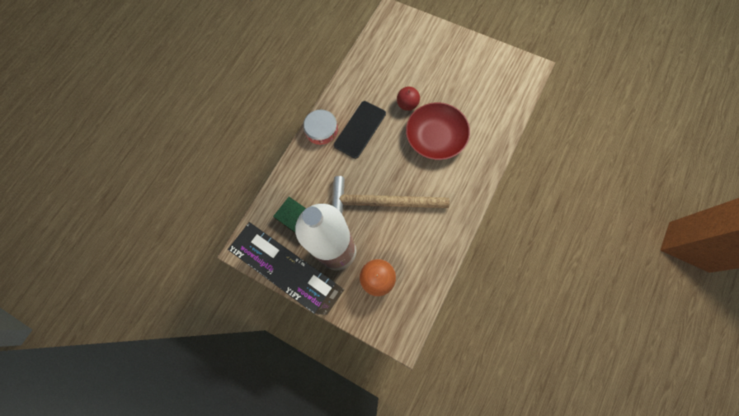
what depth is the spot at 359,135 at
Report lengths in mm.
951 mm.
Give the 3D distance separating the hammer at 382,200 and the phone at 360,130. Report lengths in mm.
202 mm.
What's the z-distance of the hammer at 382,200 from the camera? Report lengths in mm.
881 mm.
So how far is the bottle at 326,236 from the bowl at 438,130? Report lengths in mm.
478 mm.
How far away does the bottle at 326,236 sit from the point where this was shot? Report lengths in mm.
617 mm.
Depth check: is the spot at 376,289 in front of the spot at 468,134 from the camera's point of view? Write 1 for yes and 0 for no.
1
